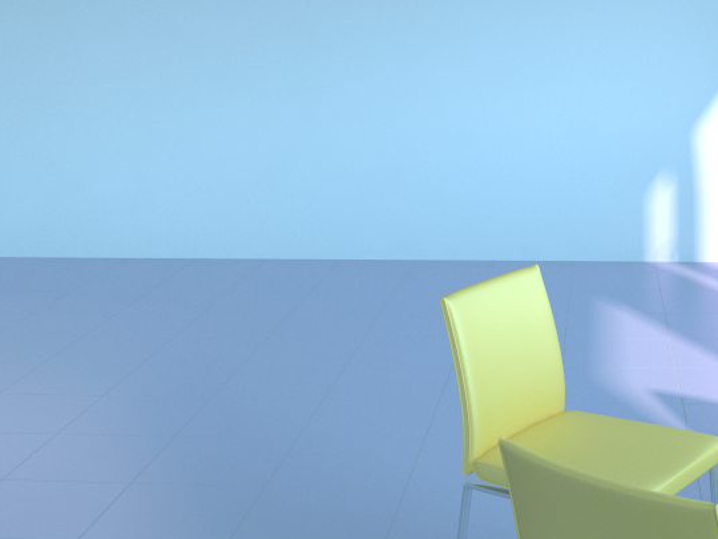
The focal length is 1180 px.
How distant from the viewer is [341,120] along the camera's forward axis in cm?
583

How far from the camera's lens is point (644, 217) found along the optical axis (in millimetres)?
5561

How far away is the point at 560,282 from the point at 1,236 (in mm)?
3070

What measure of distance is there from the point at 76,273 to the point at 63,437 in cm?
235

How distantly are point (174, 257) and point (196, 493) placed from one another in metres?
3.07

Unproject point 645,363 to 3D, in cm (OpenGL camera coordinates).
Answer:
(101, -33, -413)

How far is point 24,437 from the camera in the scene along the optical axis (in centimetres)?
377

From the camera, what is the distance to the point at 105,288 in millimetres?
5659

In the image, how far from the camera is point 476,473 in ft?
8.00

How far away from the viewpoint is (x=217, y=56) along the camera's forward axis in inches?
233

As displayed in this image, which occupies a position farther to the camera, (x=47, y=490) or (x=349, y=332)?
(x=349, y=332)

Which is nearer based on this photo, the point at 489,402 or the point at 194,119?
the point at 489,402

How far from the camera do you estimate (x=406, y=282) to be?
17.9 feet

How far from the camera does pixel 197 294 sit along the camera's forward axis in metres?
5.44

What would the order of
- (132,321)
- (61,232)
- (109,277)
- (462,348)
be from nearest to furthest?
(462,348)
(132,321)
(109,277)
(61,232)

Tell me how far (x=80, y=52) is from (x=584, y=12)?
8.46 feet

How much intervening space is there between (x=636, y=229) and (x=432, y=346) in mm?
1610

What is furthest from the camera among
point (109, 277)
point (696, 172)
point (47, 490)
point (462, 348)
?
point (109, 277)

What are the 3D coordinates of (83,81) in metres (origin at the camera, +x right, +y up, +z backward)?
(-1.43, 0.97, -6.13)

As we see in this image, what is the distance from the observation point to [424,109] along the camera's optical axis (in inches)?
225

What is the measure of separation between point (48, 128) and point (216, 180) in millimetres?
957

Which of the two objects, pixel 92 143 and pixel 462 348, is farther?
pixel 92 143

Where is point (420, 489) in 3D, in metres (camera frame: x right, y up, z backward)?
(0.17, -0.59, -3.22)
